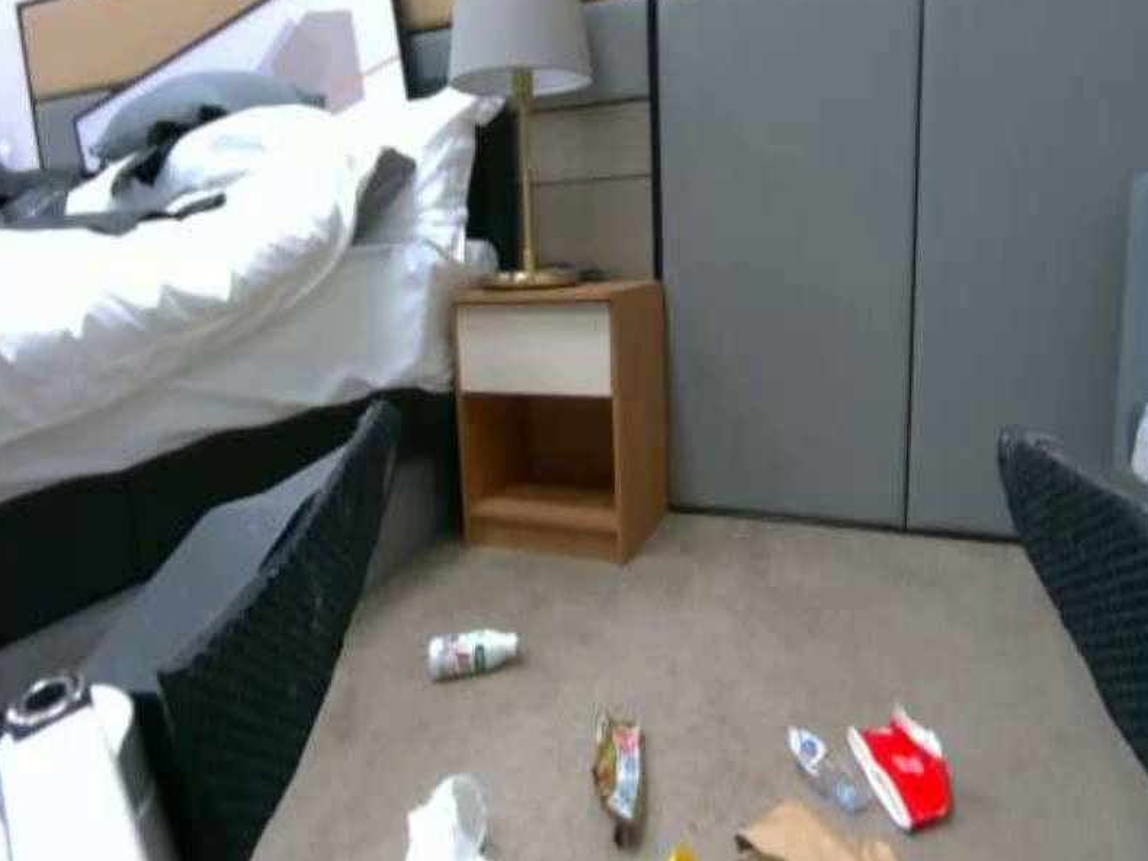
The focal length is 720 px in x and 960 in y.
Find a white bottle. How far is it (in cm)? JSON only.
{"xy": [478, 652], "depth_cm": 109.3}
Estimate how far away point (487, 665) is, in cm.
110.2
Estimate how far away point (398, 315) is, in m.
1.328
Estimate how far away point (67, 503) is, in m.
0.847
